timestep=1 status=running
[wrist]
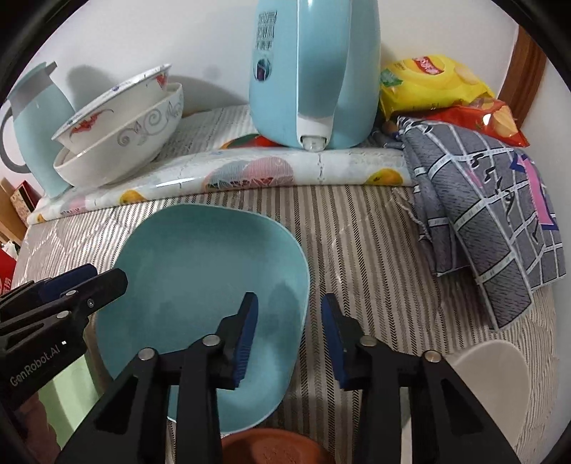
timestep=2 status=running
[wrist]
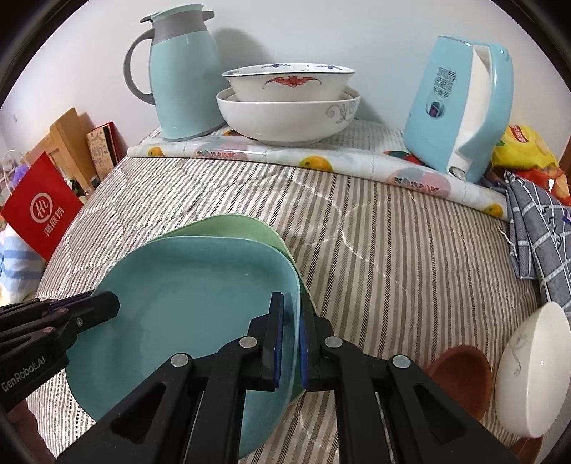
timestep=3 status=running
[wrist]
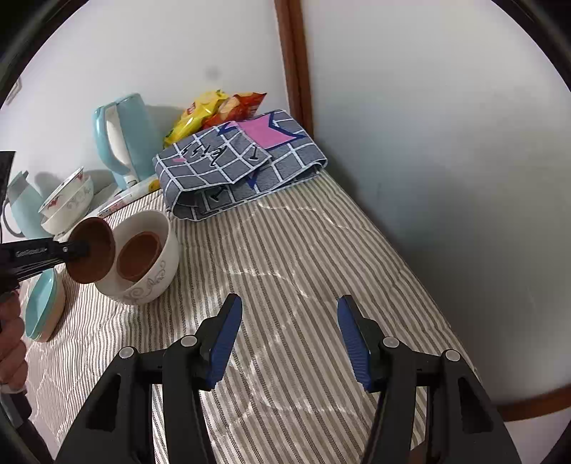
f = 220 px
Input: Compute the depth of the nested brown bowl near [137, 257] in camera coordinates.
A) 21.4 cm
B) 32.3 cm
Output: A
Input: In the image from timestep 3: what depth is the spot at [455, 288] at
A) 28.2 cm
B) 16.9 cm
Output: A
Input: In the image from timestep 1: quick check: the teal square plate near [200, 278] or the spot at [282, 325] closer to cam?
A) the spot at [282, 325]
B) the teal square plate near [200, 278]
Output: A
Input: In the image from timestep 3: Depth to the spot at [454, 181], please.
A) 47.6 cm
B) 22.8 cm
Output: B
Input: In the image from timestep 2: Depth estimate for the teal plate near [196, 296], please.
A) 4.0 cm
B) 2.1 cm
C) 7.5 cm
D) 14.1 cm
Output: D
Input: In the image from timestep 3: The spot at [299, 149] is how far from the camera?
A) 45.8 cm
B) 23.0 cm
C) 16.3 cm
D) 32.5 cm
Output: D
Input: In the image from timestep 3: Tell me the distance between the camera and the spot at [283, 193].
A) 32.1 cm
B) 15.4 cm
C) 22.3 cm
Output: A
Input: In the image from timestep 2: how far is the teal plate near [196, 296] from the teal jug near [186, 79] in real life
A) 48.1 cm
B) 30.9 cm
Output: B
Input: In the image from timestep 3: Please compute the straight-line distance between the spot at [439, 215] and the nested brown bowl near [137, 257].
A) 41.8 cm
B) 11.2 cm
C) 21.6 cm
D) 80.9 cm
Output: A
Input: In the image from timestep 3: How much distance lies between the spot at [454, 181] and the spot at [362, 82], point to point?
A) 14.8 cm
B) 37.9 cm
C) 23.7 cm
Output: C
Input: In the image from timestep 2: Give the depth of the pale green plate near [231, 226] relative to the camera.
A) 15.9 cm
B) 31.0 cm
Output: A
